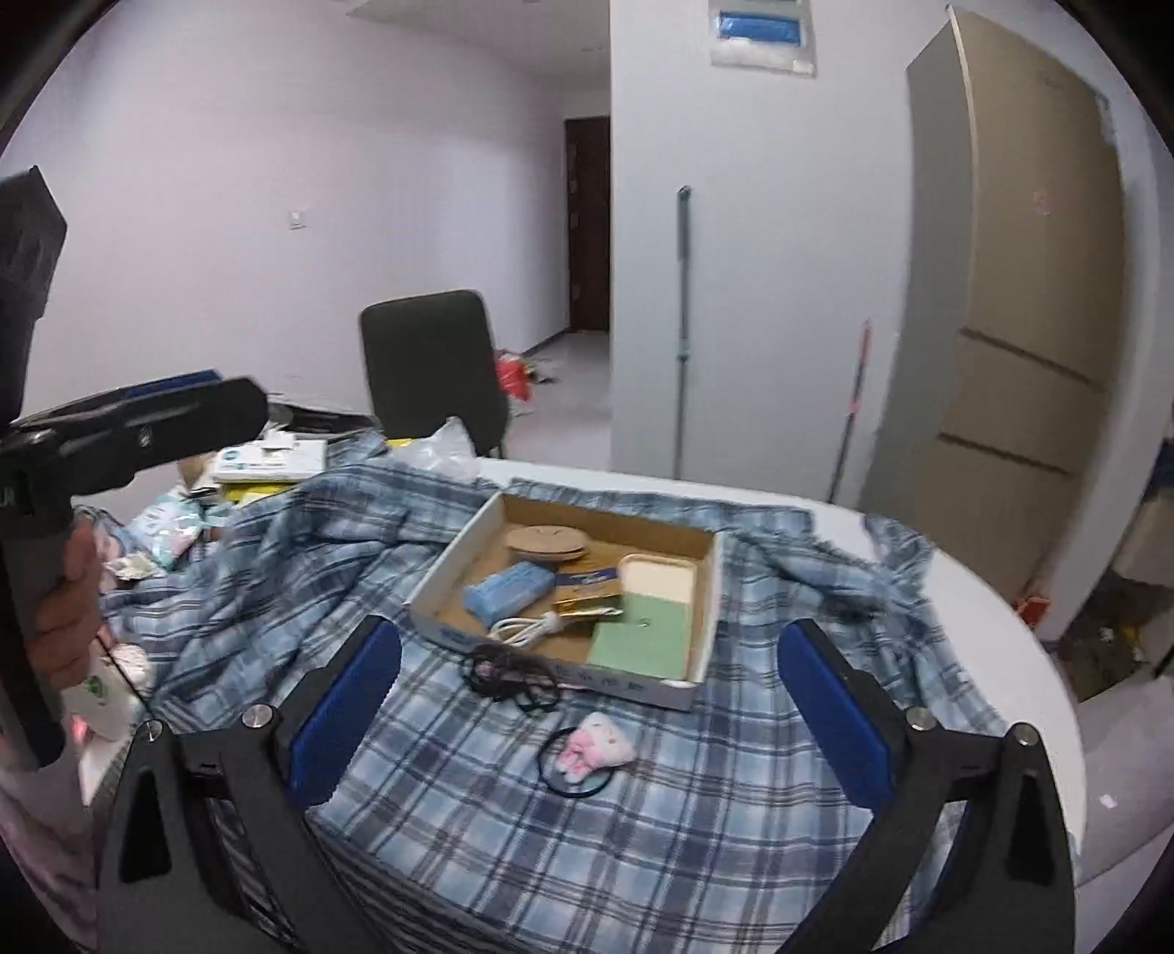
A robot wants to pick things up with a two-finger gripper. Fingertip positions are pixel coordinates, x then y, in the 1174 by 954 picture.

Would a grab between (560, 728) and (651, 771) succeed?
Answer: Yes

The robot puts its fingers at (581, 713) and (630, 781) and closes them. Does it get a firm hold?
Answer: Yes

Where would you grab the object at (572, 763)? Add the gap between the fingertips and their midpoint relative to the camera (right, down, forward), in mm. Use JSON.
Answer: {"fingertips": [[552, 774], [631, 732]], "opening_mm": 65, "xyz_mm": [6, 182, 274]}

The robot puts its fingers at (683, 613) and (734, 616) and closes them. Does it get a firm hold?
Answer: Yes

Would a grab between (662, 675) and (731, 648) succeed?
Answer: No

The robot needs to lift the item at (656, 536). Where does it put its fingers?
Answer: [[680, 640], [724, 646]]

